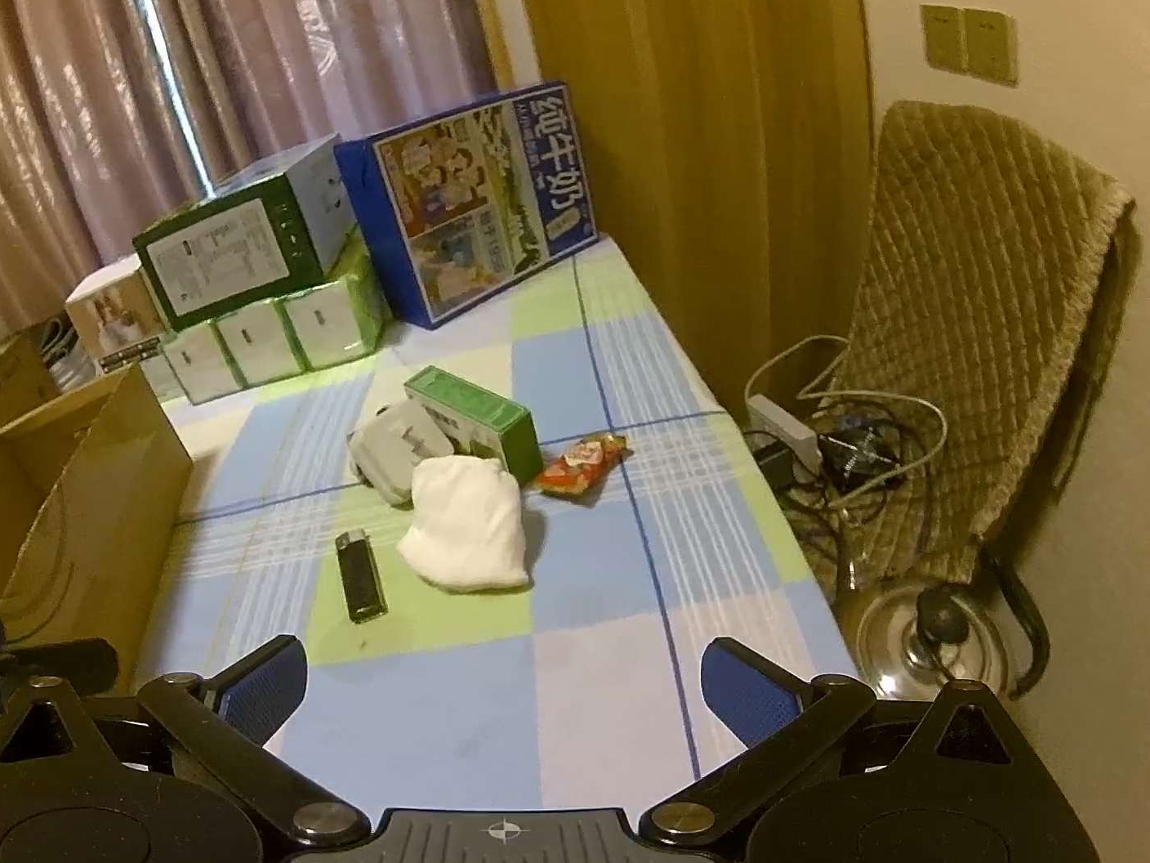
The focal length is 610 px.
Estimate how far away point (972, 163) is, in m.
0.470
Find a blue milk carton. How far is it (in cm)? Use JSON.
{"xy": [481, 192], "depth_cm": 62.8}
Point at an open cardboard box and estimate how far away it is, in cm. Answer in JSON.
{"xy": [89, 478], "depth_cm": 38.8}
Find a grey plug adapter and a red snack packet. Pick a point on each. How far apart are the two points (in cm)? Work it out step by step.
Grey plug adapter: pixel (397, 451), depth: about 44.5 cm
Red snack packet: pixel (583, 462), depth: about 42.5 cm
Difference in the image plane: about 13.4 cm
Depth difference = 44.5 - 42.5 = 2.0 cm
Total distance = sqrt(difference in the image plane^2 + depth difference^2) = sqrt(13.4^2 + 2.0^2) = 13.5 cm
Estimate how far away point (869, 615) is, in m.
0.458
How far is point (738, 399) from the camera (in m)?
1.003
